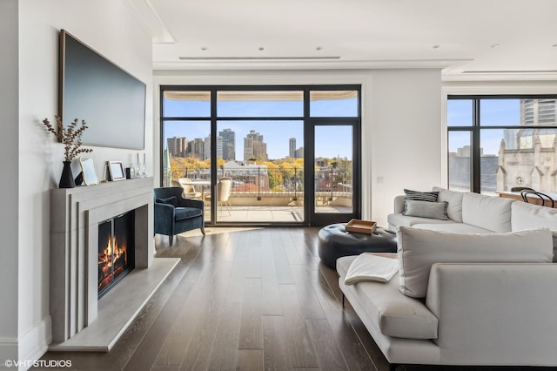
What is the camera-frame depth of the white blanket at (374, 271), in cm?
221.7
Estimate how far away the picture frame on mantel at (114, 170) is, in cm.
289.4
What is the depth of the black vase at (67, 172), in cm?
211.5
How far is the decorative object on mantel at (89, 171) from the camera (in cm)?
240.3
